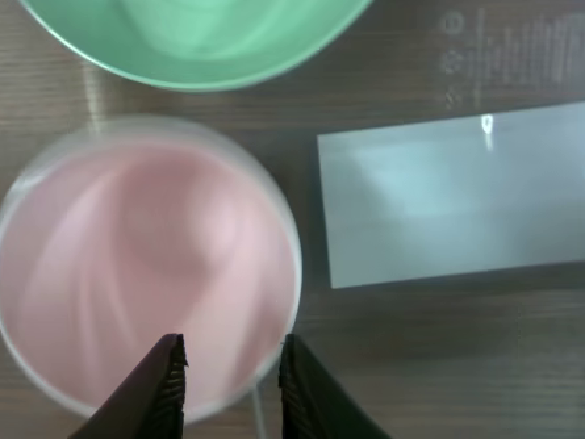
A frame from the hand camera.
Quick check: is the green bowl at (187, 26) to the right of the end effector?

No.

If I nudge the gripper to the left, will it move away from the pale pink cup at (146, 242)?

No.

